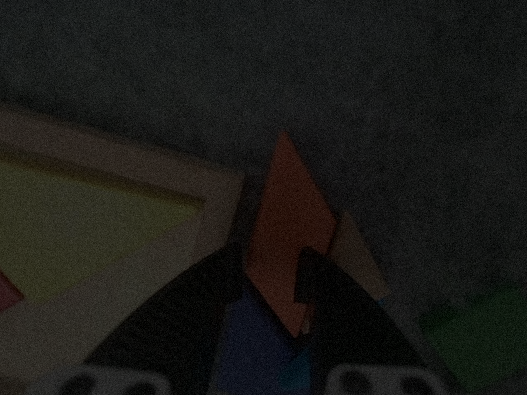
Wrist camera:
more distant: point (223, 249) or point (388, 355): point (223, 249)
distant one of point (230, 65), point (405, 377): point (230, 65)
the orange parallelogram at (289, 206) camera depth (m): 0.116
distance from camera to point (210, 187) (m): 0.113
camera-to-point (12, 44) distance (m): 0.108
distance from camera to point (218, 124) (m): 0.115
